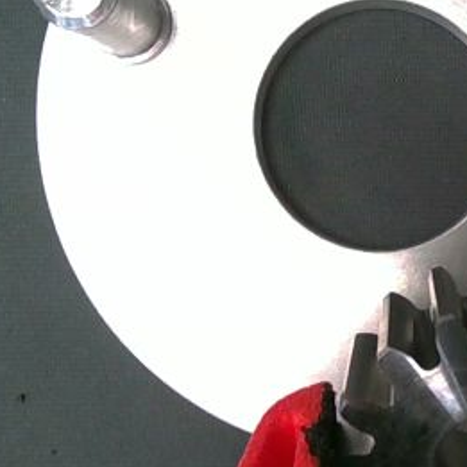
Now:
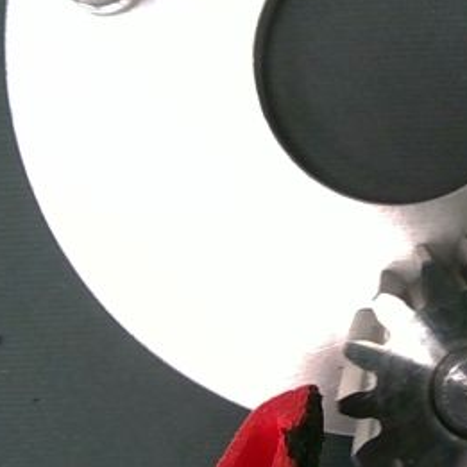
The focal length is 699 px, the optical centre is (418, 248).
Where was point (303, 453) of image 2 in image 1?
on the gripper
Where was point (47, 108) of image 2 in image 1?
[67, 142]
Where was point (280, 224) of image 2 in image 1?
[267, 261]
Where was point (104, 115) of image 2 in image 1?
[118, 153]
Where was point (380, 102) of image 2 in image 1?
[364, 159]
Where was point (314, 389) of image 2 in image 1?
on the gripper
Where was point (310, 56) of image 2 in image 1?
[305, 113]
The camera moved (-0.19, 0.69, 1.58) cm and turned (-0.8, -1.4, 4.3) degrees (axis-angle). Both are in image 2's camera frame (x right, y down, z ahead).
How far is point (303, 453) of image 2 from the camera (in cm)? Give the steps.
In image 1: it moves with the camera, so can't triangulate
Depth ≈ 8.8 cm
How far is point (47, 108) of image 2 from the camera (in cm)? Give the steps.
In image 1: (67, 142)
Lens distortion: small
Without the rotation = (67, 142) rotated by (0.8, 1.4, -4.3) degrees = (80, 159)
Parallax in y = 159 − 108 = 51 px
Pixels from centre = 159 − 248 = -89 px
Depth = (focal length × move down − pixels from centre × move ahead) ÷ parallax = (699 × 0.69 − (-89) × 1.58) ÷ 51 = (482.31 − (-140.62)) ÷ 51 = 622.93 ÷ 51 = 12.2 cm
